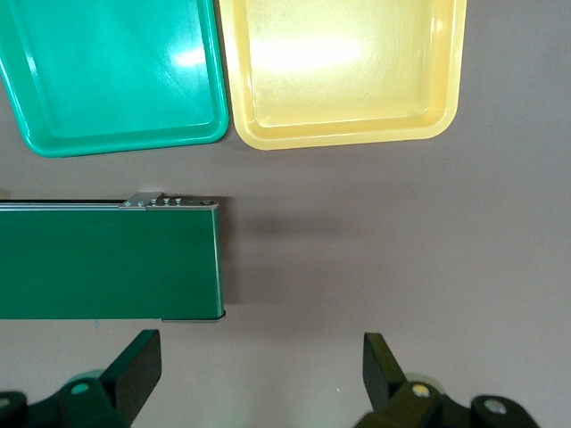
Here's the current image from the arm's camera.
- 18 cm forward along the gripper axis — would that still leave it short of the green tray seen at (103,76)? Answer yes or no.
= yes
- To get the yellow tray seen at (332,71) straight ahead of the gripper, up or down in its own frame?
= up
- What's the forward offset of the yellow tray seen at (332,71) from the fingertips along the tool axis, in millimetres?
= 277
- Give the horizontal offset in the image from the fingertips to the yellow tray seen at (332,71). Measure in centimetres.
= 6.7 to the right
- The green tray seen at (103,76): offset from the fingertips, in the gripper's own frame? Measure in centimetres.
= 20.9 to the left, 19.8 up, 27.8 forward
